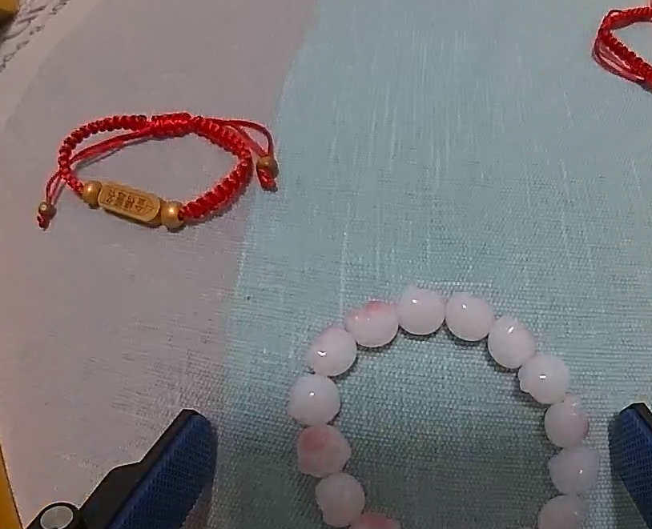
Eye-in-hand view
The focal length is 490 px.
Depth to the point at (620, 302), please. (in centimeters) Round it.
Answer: ~11 cm.
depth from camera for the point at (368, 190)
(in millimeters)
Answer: ~140 mm.
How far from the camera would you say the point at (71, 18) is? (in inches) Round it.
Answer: ~10 in.
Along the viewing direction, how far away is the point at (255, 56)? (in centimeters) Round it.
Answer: ~18 cm.
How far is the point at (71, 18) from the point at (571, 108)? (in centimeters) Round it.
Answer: ~28 cm.
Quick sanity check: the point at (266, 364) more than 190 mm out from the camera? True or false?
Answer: False.
